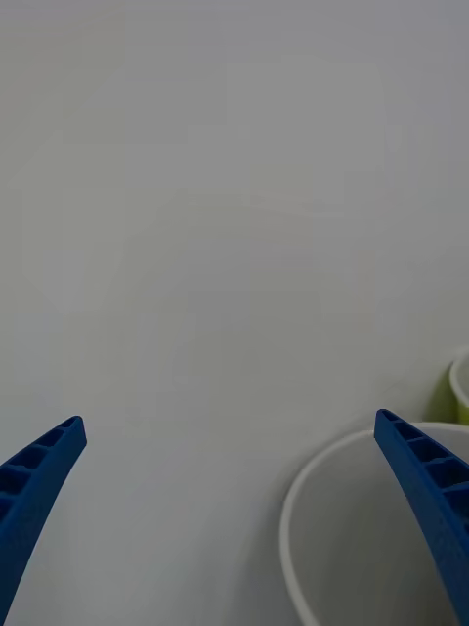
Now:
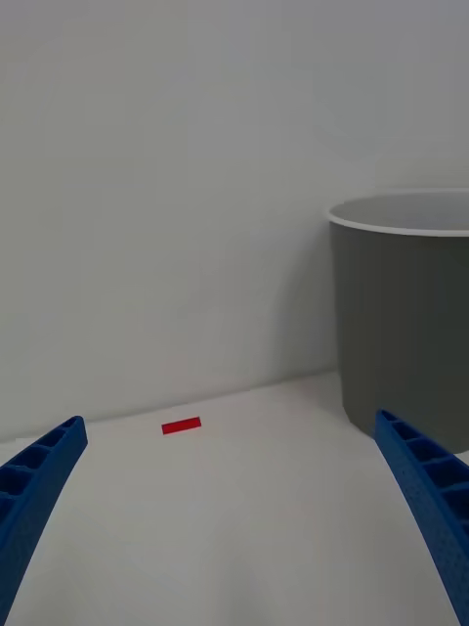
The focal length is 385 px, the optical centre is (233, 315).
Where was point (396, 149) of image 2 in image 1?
[341, 392]
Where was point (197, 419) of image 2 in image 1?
out of view
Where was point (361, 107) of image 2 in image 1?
[288, 363]
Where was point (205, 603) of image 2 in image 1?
out of view
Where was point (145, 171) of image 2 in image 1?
out of view
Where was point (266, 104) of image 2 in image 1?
[146, 416]
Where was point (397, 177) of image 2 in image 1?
[347, 421]
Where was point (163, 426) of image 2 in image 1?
out of view
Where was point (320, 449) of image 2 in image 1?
out of view
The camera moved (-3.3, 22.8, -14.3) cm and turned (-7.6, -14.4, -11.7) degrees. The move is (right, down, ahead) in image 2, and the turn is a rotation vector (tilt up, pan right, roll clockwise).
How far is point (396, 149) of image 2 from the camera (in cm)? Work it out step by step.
Match in image 1: (341, 392)
Lens distortion: small
Corrected for the turn = (341, 392) rotated by (7.6, 14.4, 11.7) degrees = (436, 378)
Shift in y = 378 - 149 = 229 px
Pixels from centre = 378 - 315 = 63 px
Depth = (focal length * move down - pixels from centre * move ahead) / shift = (385 * 22.8 - 63 * (-14.3)) / 229 = (8778 - (-900.9)) / 229 = 9678.9 / 229 = 42.3 cm
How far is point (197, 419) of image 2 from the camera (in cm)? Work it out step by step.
Match in image 1: out of view, so can't triangulate
Depth ~ 45.9 cm
